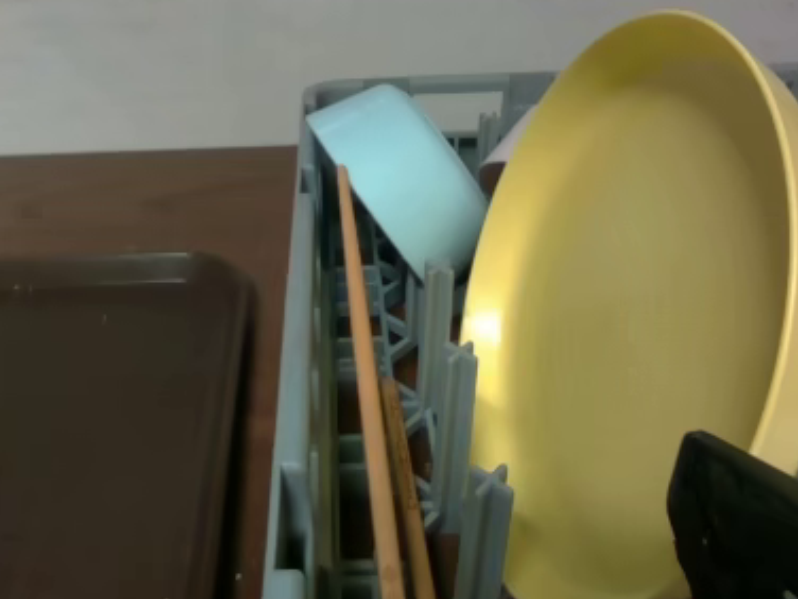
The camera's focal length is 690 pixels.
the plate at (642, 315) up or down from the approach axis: down
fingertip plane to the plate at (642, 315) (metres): 0.120
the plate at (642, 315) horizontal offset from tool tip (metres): right by 0.104
